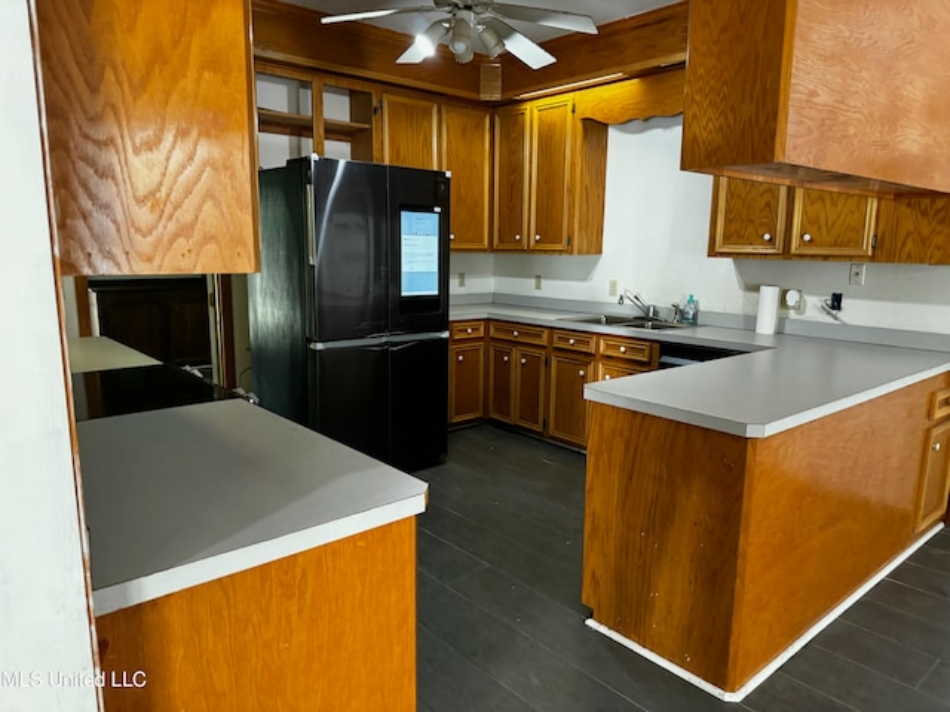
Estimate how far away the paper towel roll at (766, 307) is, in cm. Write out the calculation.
Edges: (770, 285), (765, 335)
Real size: about 27.3 cm
Size in the image = sqrt((770 - 765)^2 + (335 - 285)^2) = 50 px
Focal length: about 650 px
Depth = focal length * real size / size in the image = 650 * 27.3 / 50 = 354.9 cm
